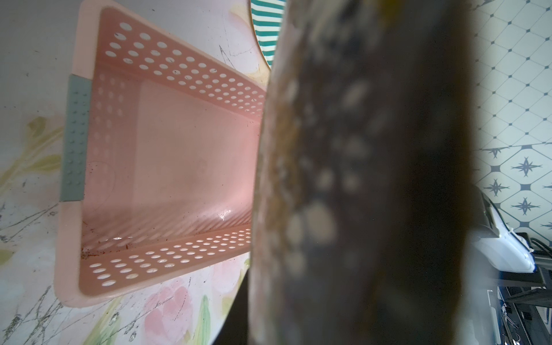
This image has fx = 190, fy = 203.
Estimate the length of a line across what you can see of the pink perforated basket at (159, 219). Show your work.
Physical size ≈ 20.9 cm
Opposite edges: (150, 285), (172, 36)
Apparent size = √((172 − 150)² + (285 − 36)²) = 250 px
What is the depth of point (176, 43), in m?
0.192
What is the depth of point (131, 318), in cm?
21.0
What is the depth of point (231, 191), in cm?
32.4
